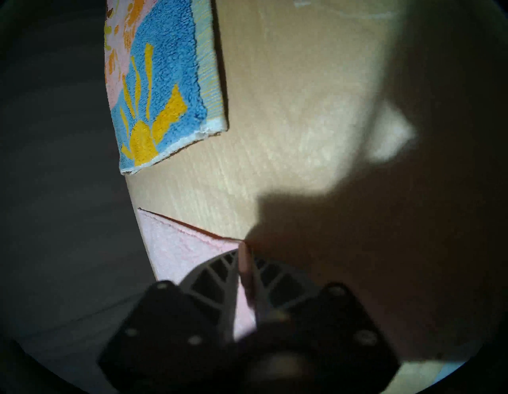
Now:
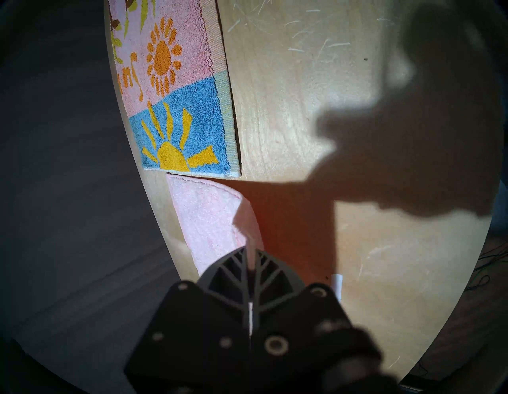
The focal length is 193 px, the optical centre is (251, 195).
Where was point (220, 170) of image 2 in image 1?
[190, 124]
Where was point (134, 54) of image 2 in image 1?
[117, 27]
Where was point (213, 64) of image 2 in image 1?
out of view
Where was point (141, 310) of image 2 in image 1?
hidden
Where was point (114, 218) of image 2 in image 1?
[114, 246]
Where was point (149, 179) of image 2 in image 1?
[133, 190]
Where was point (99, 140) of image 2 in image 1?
[105, 161]
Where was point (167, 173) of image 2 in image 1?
[143, 173]
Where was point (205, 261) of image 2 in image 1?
hidden
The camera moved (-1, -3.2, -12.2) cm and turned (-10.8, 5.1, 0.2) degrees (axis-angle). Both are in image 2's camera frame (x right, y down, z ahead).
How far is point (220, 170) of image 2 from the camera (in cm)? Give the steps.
In image 1: (190, 124)
Lens distortion: small
Without the rotation = (190, 124) rotated by (10.8, -5.1, -0.2) degrees = (163, 76)
Shift in y = 76 - 170 = -94 px
Pixels from centre = 76 - 195 = -119 px
Depth = (focal length × move down - pixels from centre × move ahead) / shift = (193 × (-3.2) - (-119) × (-12.2)) / (-94) = (-617.6 - 1451.8) / (-94) = -2069.4 / (-94) = 22.0 cm
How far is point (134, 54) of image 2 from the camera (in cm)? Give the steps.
In image 1: (117, 27)
Lens distortion: too large to triangulate
Depth by eye ≈ 25.1 cm
